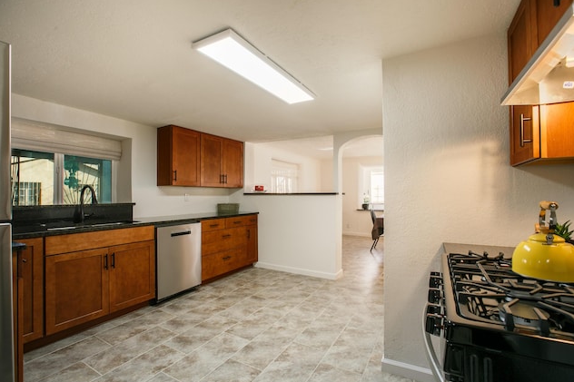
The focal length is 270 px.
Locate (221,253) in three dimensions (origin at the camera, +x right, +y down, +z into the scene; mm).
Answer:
(-928, 883, 3823)

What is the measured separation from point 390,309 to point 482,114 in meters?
1.38

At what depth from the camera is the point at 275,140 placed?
467 centimetres

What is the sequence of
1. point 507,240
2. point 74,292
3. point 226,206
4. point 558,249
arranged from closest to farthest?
point 558,249
point 507,240
point 74,292
point 226,206

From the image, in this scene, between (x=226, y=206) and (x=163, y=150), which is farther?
(x=226, y=206)

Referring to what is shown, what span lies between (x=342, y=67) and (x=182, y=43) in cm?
112

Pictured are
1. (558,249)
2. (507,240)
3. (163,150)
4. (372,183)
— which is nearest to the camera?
(558,249)

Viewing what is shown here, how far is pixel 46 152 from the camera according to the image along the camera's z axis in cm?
288

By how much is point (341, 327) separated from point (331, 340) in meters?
0.27

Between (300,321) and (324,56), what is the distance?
2.29 meters

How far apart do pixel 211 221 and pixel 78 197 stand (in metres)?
1.51

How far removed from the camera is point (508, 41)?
1574mm

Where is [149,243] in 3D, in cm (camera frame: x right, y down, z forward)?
(-148, 57, 292)

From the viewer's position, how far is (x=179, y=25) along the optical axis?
151 cm

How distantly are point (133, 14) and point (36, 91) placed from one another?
173 centimetres

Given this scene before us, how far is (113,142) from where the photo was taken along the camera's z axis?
344 cm

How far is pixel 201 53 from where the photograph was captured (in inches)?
70.5

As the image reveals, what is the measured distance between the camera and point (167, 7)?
4.48ft

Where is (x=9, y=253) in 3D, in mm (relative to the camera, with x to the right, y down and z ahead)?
(-1195, 270, 1168)

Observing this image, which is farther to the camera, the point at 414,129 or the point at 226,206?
the point at 226,206

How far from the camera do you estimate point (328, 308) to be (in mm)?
2887

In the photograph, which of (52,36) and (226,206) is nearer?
(52,36)

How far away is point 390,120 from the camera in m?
1.87
